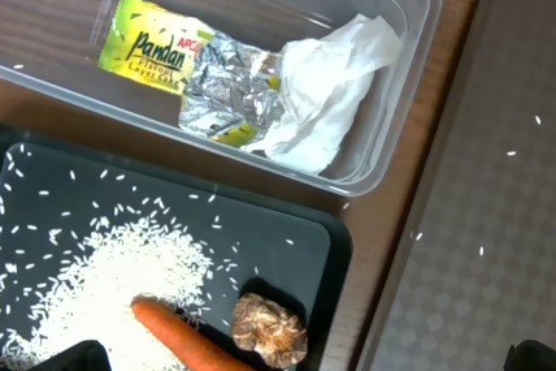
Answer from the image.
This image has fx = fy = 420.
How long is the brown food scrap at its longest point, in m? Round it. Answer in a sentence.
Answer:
Judging from the image, the brown food scrap is about 0.06 m long.
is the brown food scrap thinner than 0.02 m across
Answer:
no
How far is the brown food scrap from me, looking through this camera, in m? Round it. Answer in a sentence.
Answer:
The distance between the lens and the brown food scrap is 0.30 m.
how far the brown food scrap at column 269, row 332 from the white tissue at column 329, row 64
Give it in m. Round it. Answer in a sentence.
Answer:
The real-world distance between the brown food scrap at column 269, row 332 and the white tissue at column 329, row 64 is approximately 0.19 m.
